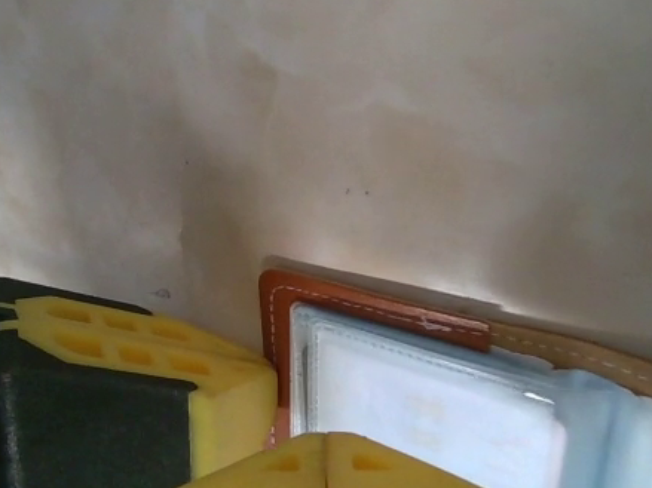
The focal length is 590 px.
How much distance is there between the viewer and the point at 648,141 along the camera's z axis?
9.4cm

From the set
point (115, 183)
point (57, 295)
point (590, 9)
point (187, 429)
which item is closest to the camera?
point (590, 9)

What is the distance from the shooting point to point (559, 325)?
0.111 m

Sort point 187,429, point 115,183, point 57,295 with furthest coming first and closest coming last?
point 115,183 > point 57,295 > point 187,429

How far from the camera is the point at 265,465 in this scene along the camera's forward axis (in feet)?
0.258

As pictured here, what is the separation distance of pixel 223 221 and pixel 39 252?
8.9 cm

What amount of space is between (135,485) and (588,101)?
108 millimetres

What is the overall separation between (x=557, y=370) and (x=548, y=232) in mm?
26

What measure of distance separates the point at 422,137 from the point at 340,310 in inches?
1.69

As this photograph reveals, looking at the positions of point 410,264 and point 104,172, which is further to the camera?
point 104,172

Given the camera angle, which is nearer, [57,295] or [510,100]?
[510,100]

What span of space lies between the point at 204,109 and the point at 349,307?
0.060 m

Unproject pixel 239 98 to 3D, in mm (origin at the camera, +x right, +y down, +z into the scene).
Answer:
(-20, -34, 135)

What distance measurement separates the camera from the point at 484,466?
0.375ft

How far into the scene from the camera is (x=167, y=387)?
112 millimetres

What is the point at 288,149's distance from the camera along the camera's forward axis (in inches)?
5.20

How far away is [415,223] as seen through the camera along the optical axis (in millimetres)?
120

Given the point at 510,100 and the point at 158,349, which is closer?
the point at 510,100

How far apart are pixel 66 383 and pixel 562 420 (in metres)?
0.087

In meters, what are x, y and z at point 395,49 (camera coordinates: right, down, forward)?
(0.013, -0.037, 0.112)

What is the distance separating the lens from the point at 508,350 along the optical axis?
114mm

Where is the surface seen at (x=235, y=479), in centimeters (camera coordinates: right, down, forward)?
(-1.2, 3.0, 7.4)

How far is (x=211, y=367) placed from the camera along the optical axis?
0.133m
